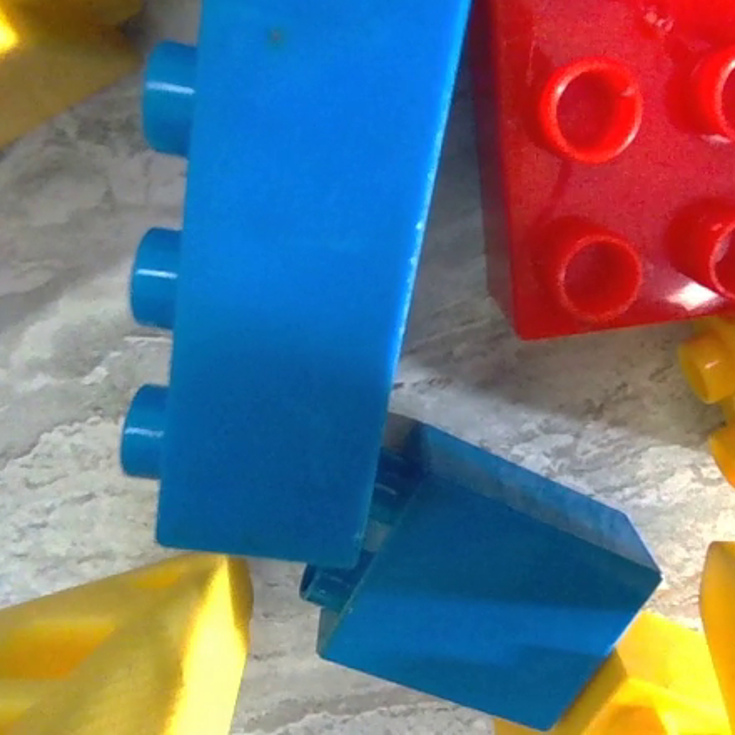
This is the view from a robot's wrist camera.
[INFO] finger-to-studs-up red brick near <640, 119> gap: 6.5 centimeters.
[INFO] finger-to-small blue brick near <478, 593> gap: 1.0 centimeters.
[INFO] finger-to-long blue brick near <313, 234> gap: 6.0 centimeters.
